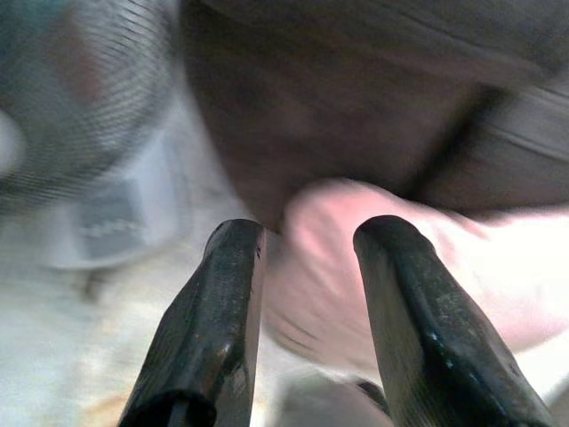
1. Could you tell me how far apart the point at column 433, row 308 and the point at column 254, row 118 really are? Reply in plain English.
23.9 cm
2. How far away does the point at column 396, row 241 sit from the point where this was shot? Reply in plain English.
It's about 8.1 cm away.
3. Which of the point at column 162, row 223 or the point at column 254, row 118 is the shorter distance from the camera? Reply in plain English.
The point at column 254, row 118 is nearer.
4. What's the depth to the point at column 153, row 294? Reply in plain English.
59.6 cm.
5. depth check: the point at column 433, row 308 vs the point at column 511, row 14, which is farther
Reply in plain English.
Looks like the point at column 511, row 14.
6. I want to know how far the point at column 283, row 66 is from the camera. Reply in plain English.
About 21.0 cm.
7. Using depth, how far is the point at column 396, row 241 from the point at column 283, row 66? Reply in plain English.
roughly 16.0 cm
